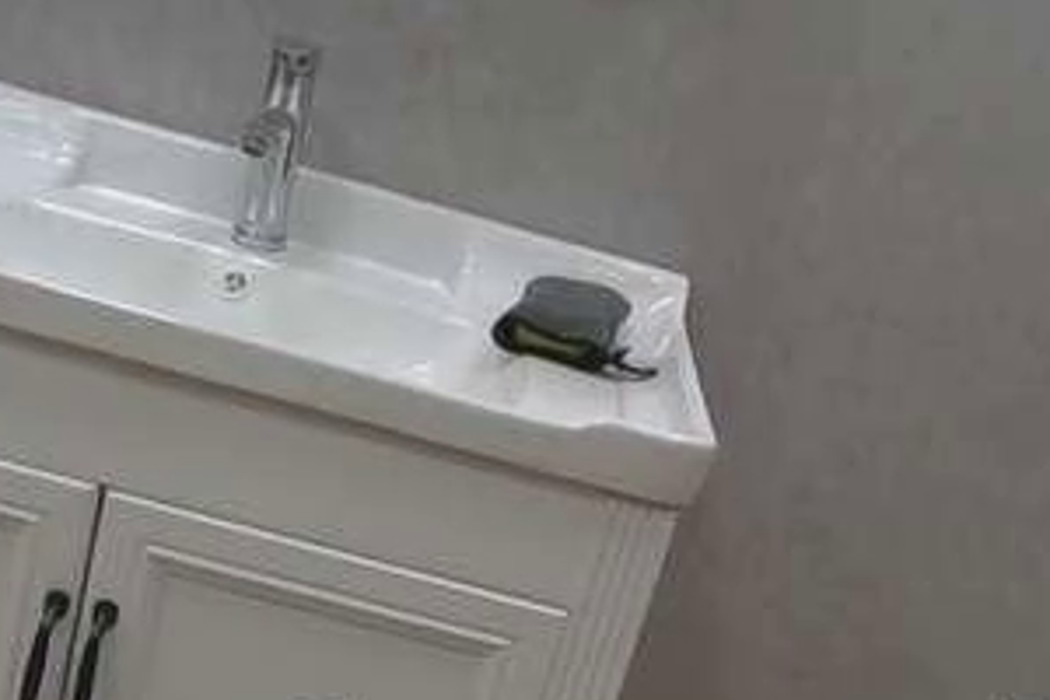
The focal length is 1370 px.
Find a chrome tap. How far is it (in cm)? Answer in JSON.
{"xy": [278, 134], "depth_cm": 123.1}
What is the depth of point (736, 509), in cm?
142.4
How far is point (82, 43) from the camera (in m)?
1.293
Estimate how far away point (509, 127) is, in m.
1.316
